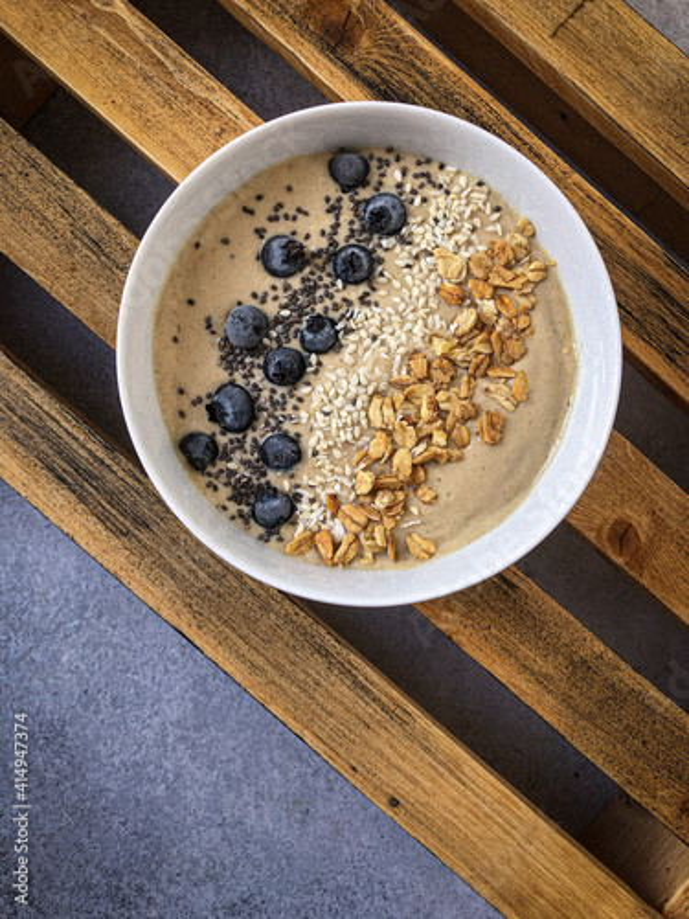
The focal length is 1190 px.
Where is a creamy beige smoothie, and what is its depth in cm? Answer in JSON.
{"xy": [390, 366], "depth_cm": 36.4}
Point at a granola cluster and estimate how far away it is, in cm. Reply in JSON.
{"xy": [438, 403], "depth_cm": 36.5}
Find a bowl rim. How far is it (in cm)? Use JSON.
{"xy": [366, 579], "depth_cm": 37.0}
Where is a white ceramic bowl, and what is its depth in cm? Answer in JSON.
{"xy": [555, 243], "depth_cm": 36.5}
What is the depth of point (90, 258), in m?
0.38
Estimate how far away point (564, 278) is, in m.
0.37
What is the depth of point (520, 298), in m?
0.37
